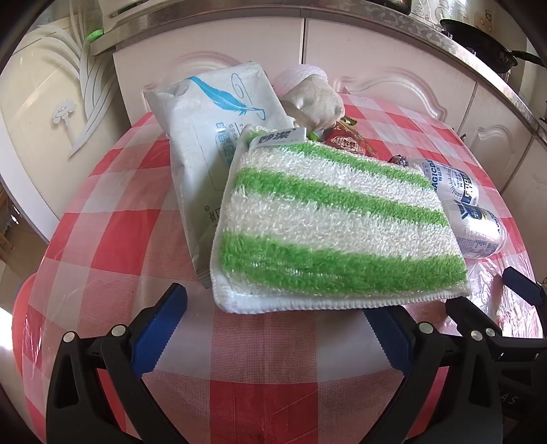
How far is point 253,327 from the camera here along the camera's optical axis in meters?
0.10

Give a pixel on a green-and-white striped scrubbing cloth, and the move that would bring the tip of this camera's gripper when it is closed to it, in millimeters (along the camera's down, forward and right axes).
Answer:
[334,229], offset (-33, -54, 23)

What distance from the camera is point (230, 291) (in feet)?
0.22

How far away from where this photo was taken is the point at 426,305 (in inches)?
4.10

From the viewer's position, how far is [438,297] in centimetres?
7.3

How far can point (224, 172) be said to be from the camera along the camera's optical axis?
113 millimetres

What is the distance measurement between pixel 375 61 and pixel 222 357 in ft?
1.51

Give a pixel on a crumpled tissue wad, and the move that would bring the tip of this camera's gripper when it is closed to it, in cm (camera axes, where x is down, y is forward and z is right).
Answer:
[317, 98], offset (-13.2, 0.8, 3.3)

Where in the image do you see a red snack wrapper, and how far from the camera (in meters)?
(345,143), 0.157 meters

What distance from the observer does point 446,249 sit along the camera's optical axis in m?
0.08

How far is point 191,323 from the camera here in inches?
3.97

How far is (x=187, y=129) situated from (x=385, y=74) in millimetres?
393

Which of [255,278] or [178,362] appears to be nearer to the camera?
[255,278]

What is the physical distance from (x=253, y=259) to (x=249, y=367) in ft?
0.21

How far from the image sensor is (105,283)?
10.9 centimetres

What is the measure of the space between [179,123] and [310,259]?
0.10 meters

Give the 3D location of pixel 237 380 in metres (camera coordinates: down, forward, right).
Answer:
(0.078, 0.084, -0.019)

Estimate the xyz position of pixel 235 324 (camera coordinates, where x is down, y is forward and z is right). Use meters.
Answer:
(0.053, 0.102, -0.021)

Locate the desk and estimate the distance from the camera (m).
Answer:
(266, 344), 0.096 m

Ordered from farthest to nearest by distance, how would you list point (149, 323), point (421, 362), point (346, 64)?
point (346, 64), point (149, 323), point (421, 362)
